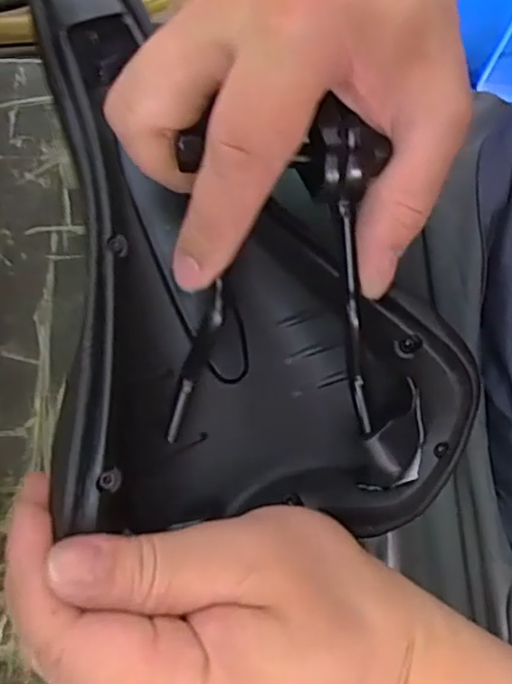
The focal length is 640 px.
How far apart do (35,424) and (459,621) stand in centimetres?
18.0

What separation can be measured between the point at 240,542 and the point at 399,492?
0.077m

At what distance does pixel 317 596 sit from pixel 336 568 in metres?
0.016

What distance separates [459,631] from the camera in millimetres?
229

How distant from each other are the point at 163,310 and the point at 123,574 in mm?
98

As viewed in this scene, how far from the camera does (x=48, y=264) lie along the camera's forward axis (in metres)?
0.281

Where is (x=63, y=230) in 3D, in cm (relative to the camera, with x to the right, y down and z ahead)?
(-8.4, -4.9, 28.3)

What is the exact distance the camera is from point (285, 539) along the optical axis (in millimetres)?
213

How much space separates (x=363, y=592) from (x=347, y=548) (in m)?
0.015

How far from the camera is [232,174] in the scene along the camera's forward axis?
0.182 metres

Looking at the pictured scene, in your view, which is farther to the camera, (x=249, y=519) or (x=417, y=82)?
(x=249, y=519)

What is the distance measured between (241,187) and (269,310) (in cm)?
7.7

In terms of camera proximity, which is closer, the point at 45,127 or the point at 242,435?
the point at 242,435

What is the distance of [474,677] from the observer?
0.217m

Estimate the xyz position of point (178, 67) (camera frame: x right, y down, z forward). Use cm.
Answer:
(-2.3, -8.1, 18.7)

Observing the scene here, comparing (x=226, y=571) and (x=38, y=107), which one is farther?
(x=38, y=107)

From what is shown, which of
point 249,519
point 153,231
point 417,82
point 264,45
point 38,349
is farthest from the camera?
point 38,349

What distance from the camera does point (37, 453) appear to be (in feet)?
0.883

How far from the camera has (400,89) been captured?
0.200 meters

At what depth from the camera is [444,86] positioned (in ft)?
0.664

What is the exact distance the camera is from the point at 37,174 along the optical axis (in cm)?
28.8

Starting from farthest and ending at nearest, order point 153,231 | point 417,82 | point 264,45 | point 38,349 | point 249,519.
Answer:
point 38,349 → point 153,231 → point 249,519 → point 417,82 → point 264,45

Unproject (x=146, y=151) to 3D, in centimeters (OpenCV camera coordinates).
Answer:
(-3.5, -6.0, 20.2)
